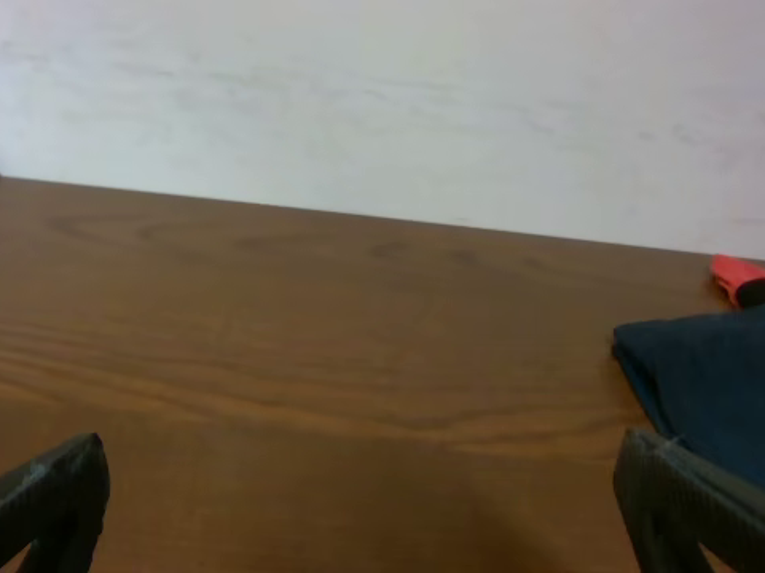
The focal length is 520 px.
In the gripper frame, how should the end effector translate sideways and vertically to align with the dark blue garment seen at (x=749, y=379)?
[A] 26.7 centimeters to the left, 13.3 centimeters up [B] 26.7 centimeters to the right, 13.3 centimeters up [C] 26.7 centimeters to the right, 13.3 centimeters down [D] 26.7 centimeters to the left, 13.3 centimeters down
C

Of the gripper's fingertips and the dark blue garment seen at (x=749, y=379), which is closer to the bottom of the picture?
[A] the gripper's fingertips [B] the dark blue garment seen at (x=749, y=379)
A

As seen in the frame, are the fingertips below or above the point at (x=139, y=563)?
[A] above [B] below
A

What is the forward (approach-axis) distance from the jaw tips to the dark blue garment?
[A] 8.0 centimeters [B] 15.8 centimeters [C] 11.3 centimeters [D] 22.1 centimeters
D

